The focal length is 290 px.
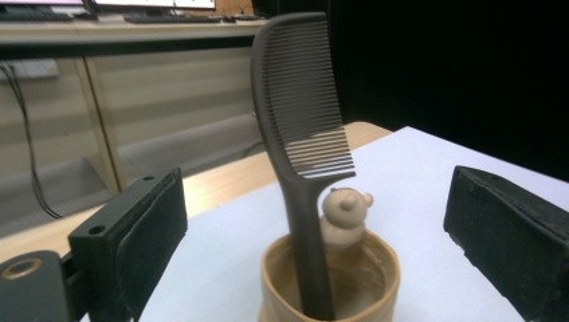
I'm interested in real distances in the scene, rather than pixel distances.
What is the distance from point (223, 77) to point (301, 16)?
1.370m

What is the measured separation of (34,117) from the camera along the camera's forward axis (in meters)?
1.010

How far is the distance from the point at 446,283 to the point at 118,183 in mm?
1410

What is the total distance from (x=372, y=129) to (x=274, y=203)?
335 millimetres

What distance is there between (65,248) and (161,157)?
1.448 metres

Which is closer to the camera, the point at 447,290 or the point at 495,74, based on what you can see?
the point at 447,290

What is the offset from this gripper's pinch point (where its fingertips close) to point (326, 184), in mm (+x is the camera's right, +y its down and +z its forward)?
(15, 6, 57)

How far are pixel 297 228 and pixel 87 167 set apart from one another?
1.711m

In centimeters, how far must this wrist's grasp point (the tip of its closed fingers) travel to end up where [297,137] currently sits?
6.1

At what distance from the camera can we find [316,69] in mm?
177

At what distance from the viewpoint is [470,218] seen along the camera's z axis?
0.082 m

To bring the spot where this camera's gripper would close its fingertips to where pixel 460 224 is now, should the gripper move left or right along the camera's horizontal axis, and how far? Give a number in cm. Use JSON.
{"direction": "right", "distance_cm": 4.3}

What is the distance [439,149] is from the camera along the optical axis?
18.37 inches

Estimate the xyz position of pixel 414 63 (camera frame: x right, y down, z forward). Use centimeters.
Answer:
(46.0, -34.8, 103.4)

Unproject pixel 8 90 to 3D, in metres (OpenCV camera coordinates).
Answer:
(-0.892, -0.228, 0.935)

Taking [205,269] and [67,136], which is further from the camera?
[67,136]

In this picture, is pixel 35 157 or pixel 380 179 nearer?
pixel 380 179

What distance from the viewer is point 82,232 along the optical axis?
60mm

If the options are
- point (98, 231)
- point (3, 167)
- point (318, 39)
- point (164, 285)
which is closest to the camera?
point (98, 231)

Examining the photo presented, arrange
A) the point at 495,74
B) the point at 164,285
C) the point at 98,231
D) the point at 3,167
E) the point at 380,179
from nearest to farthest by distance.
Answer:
the point at 98,231 < the point at 164,285 < the point at 380,179 < the point at 495,74 < the point at 3,167

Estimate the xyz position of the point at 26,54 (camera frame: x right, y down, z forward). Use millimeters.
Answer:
(-607, -251, 679)

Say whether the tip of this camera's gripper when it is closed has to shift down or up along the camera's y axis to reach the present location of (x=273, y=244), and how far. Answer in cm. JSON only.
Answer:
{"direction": "down", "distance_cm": 4.0}

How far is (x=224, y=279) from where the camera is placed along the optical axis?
0.232 meters

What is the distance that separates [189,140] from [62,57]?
1045 mm

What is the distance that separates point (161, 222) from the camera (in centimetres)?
8.2

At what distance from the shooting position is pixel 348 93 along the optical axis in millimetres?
1315

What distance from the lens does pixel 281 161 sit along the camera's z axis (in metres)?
0.167
